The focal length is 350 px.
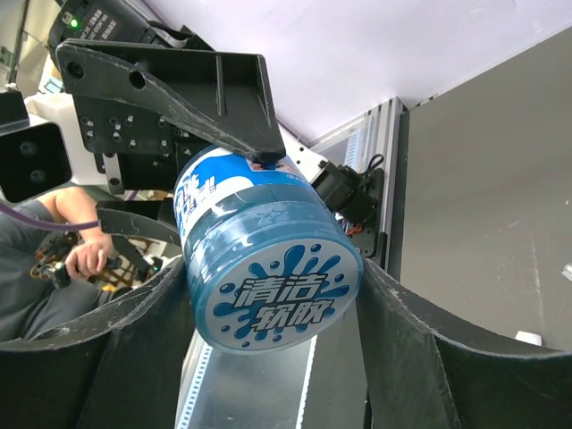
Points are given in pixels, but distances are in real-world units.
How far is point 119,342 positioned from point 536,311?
456mm

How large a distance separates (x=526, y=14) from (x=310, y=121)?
50.1 cm

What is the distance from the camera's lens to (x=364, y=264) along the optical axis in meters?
0.130

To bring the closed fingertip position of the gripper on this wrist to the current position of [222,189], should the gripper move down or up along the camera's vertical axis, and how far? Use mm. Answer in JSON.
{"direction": "up", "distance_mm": 30}

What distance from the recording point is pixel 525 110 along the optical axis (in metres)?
0.531

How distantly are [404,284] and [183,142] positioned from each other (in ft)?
1.446

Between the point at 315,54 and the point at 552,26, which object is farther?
the point at 315,54

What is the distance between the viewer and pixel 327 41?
0.738m

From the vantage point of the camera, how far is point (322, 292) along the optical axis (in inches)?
4.98

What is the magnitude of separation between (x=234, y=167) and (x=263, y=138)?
2.1 cm

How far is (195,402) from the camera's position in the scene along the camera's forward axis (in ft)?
2.650

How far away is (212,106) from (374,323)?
0.119m

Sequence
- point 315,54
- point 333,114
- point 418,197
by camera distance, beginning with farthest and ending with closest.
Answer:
point 333,114, point 315,54, point 418,197

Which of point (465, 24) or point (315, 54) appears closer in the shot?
point (465, 24)

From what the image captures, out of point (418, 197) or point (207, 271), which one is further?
point (418, 197)

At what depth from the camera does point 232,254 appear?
0.346 feet

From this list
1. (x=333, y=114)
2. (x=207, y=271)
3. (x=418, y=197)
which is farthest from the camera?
(x=333, y=114)

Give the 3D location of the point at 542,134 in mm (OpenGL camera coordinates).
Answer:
(363, 117, -489)

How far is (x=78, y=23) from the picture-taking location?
227mm

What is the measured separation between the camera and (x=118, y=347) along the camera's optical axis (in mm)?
70

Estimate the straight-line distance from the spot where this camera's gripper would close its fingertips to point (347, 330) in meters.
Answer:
0.472

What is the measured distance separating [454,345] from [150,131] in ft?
0.614

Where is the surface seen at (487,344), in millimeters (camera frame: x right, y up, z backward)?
(36, -23, -63)

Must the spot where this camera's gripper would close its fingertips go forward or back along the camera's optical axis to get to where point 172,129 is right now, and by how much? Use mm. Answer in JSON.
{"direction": "forward", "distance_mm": 51}

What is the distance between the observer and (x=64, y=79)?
6.51 inches

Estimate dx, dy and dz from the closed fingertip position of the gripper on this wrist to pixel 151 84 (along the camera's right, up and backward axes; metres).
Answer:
(-0.057, 0.081, -0.009)

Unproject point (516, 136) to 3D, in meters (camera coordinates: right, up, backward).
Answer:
(0.346, 0.122, -0.521)
